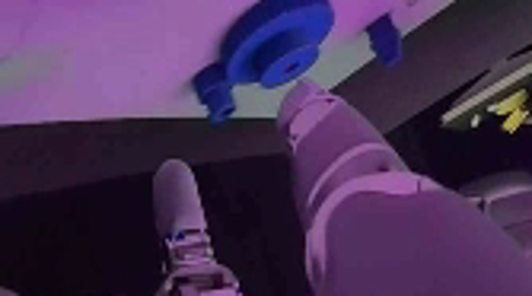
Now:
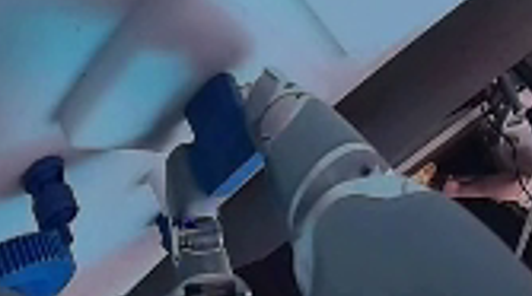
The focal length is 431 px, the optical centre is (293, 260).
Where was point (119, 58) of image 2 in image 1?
out of view
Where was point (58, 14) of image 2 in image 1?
out of view
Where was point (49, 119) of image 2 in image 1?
out of view
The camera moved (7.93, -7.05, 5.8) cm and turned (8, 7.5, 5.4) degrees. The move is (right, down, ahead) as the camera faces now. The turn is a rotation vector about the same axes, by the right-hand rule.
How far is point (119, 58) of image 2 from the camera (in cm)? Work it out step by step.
Match in image 1: out of view, so can't triangulate
Depth ~ 9.7 cm
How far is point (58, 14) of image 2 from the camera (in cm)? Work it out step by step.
Match in image 1: out of view, so can't triangulate
Depth ~ 7.7 cm
